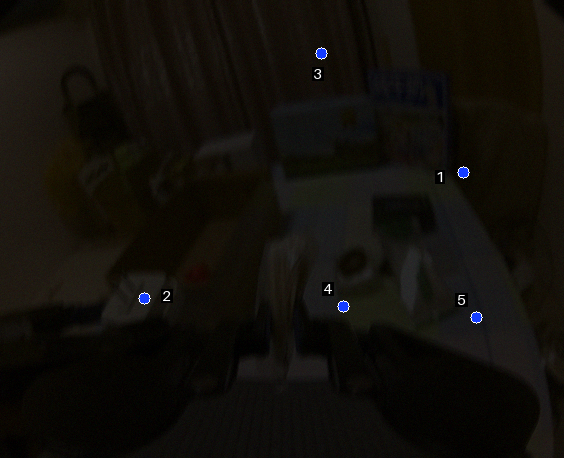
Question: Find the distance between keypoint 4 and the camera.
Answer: around 386 millimeters

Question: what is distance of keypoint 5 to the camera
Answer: around 299 millimeters

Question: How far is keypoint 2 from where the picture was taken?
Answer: around 178 millimeters

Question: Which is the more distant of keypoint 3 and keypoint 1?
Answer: keypoint 3

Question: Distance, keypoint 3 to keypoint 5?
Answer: around 1486 millimeters

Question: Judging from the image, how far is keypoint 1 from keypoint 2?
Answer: around 855 millimeters

